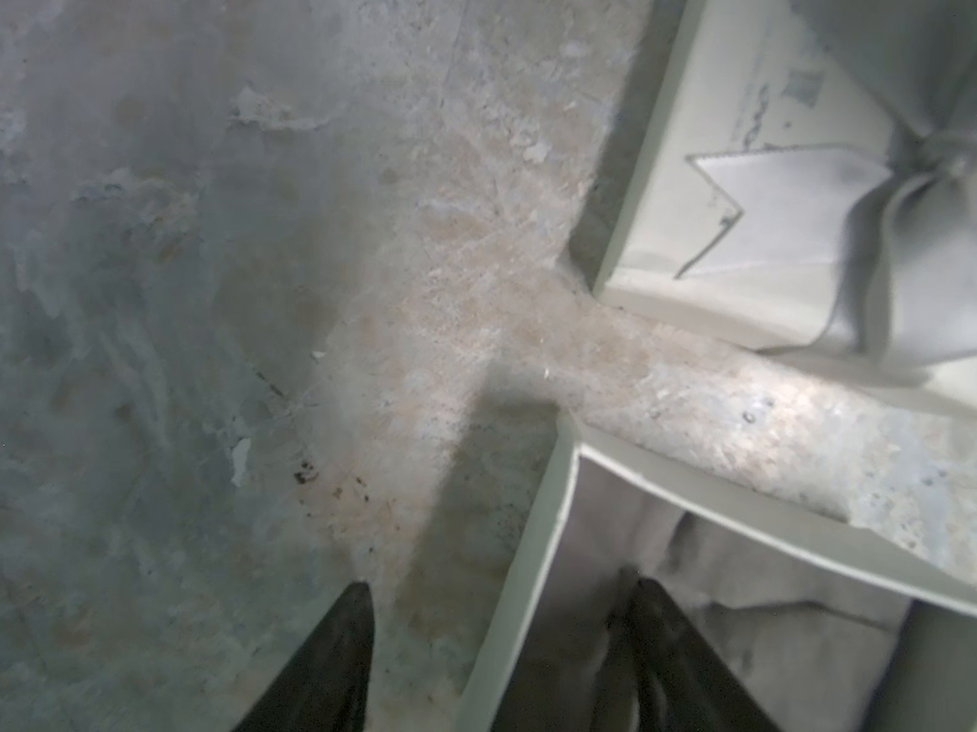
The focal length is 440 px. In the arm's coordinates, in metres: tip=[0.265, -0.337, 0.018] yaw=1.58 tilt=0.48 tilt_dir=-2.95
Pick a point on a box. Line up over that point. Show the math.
Box: pixel (757, 89)
Where the gripper would land: (503, 573)
Offset right in the image ≈ 0.054 m
Offset up in the image ≈ 0.100 m
Image right, in the arm's axes = (cos(yaw), sin(yaw)) = (cos(1.58), sin(1.58)) = (-0.009, 1.000)
Image up, in the arm's axes = (-sin(yaw), cos(yaw)) = (-1.000, -0.009)
Move = offset right × image right + offset up × image up = 0.054 × (-0.009, 1.000) + 0.100 × (-1.000, -0.009) = (-0.100, 0.053) m
Target = tip + move = (0.265, -0.337) + (-0.100, 0.053) = (0.165, -0.284) m
Length of the move = √((-0.100)² + 0.053²) = 0.113 m
Lined up before the move (within 0.02 m)? 0.113 ≥ 0.02, so no
